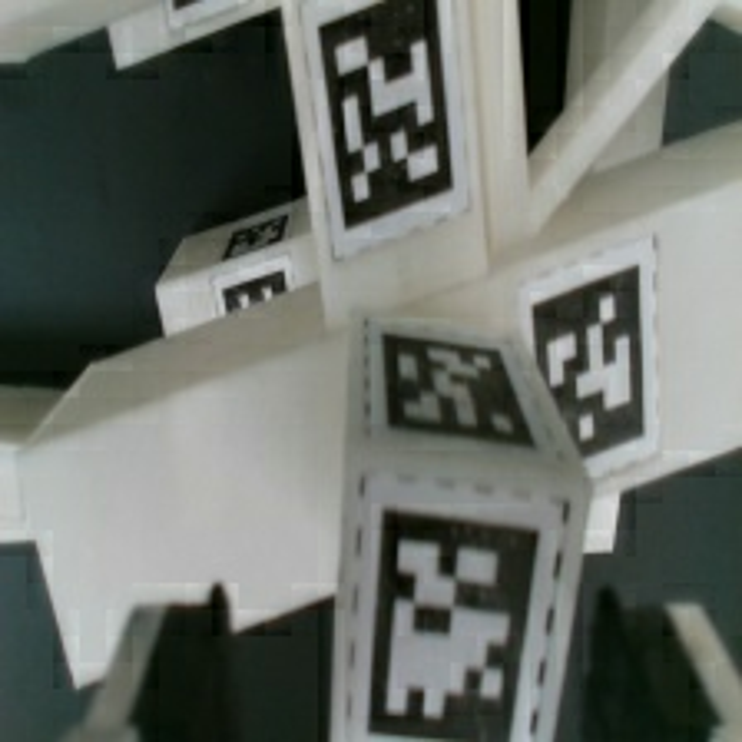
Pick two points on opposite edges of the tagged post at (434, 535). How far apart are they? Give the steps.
True span ≈ 3.2 cm
Opposite edges: (344, 529), (579, 545)
Apparent span = √((579 - 344)² + (545 - 529)²) = 236 px
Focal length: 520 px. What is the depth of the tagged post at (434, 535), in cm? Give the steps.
Distance from the camera = focal length · true span / apparent span = 520 · 3.2 / 236 = 7.1 cm
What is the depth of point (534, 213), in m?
0.105
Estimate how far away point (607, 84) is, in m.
0.103
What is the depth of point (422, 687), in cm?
7.6
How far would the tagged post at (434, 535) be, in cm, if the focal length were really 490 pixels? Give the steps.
Distance from the camera = focal length · true span / apparent span = 490 · 3.2 / 236 = 6.6 cm
